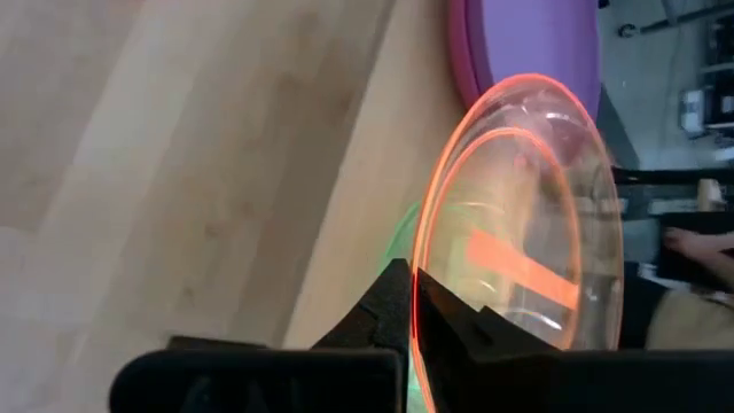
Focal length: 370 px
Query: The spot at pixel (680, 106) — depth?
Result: 166.8 inches or so.
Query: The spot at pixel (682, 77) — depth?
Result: 165.5 inches or so.
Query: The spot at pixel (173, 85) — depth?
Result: 10.4 inches or so.
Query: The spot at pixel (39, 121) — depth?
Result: 8.6 inches or so.
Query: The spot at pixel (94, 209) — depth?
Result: 9.4 inches or so.
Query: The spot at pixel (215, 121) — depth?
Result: 11.2 inches or so.
